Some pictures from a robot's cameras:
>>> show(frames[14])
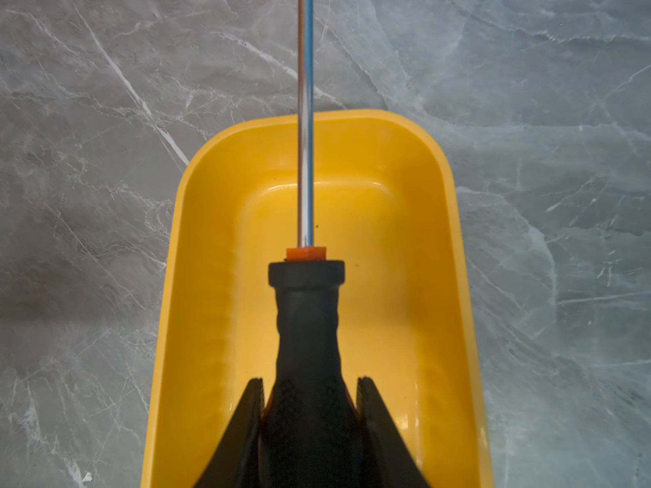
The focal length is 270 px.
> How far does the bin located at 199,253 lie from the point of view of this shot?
18.0 centimetres
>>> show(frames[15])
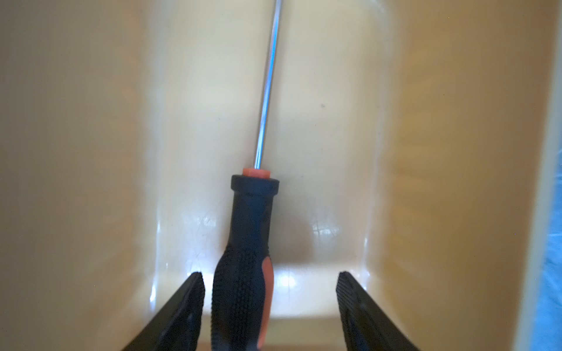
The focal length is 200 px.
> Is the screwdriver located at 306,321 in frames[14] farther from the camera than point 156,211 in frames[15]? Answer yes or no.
No
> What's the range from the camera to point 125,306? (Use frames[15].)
10.2 centimetres
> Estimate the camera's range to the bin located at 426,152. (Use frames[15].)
9.6 centimetres
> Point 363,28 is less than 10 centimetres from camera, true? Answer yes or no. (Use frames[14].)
No
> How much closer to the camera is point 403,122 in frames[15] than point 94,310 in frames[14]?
12.5 centimetres
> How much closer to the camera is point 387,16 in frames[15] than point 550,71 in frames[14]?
11.1 centimetres
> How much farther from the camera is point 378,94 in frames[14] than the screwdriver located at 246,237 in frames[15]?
14.8 centimetres
